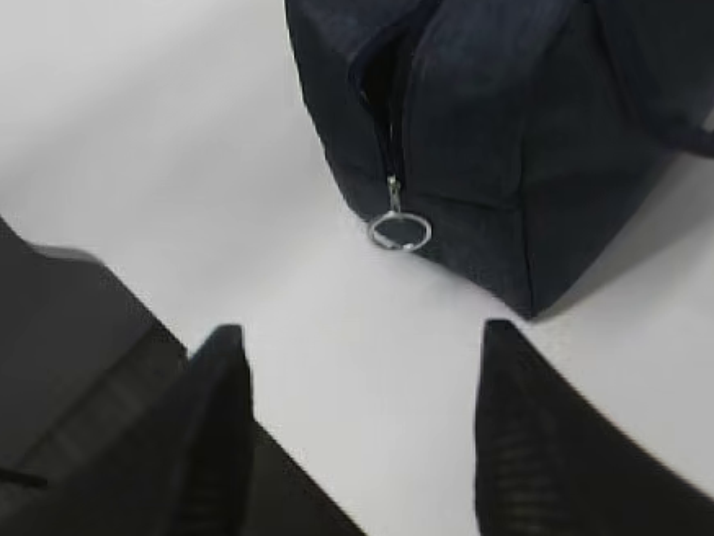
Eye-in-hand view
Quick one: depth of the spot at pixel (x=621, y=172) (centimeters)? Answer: 32.5 centimetres.
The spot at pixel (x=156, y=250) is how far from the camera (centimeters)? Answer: 47.3 centimetres.
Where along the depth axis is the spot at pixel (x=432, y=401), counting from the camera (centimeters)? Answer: 38.6 centimetres.
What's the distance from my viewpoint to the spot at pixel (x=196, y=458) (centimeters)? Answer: 8.8 centimetres.
